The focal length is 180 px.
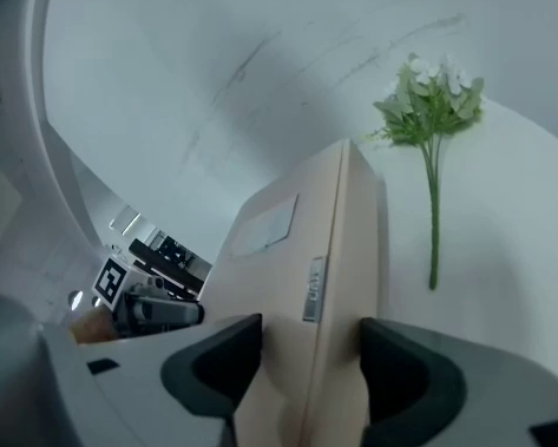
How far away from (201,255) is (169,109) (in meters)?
0.87

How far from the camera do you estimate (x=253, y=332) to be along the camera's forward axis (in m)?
0.09

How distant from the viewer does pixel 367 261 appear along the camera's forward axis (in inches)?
4.09

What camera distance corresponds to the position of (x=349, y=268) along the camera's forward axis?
0.10 m

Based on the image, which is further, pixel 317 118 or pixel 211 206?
pixel 211 206

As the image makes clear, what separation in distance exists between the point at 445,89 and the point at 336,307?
0.904 ft

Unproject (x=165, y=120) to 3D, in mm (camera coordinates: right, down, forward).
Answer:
(-353, -306, 471)

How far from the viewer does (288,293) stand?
10.1cm

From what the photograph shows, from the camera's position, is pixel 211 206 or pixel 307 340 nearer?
pixel 307 340

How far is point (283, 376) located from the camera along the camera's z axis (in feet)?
0.25

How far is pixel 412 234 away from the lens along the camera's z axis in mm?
154

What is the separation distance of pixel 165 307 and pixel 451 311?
0.27 metres

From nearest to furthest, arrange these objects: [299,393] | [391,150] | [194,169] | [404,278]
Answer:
[299,393]
[404,278]
[391,150]
[194,169]

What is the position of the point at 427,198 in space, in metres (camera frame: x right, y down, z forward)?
(0.168, -0.030, 0.159)

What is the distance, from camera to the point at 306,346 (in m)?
0.08

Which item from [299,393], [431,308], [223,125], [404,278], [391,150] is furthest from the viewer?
[223,125]

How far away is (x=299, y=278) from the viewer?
3.99 inches

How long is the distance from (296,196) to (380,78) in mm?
332

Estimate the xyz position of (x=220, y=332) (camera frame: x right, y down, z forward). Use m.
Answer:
(-0.027, 0.047, 0.071)

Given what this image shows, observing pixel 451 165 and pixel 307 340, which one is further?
pixel 451 165

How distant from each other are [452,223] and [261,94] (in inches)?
16.74

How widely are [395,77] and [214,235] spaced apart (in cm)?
89.1

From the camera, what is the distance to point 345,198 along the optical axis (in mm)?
109
